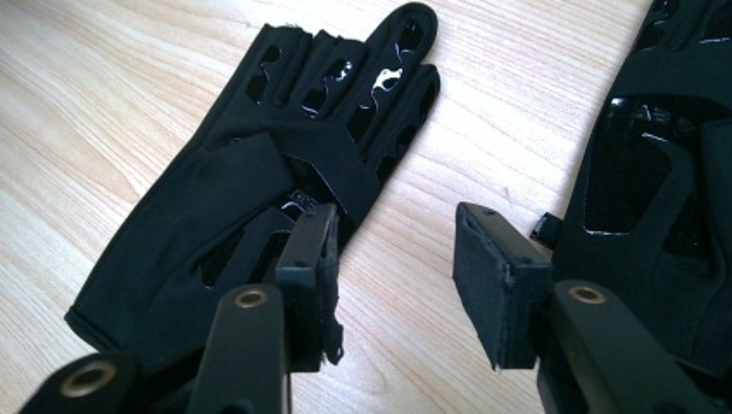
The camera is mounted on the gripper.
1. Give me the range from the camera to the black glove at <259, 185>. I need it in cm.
The distance between the lens and the black glove at <259, 185> is 17.2 cm.
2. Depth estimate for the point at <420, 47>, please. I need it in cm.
In camera coordinates, the point at <420, 47> has a depth of 17.7 cm.
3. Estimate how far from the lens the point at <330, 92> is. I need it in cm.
From the viewpoint of this photo, the point at <330, 92> is 17.8 cm away.
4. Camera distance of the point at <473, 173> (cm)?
Relative to the camera, the point at <473, 173> sits at a depth of 17.5 cm.
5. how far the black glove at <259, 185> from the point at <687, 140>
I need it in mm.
The Euclidean distance from the black glove at <259, 185> to the point at <687, 140> measures 179 mm.
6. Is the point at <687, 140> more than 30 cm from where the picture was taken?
No
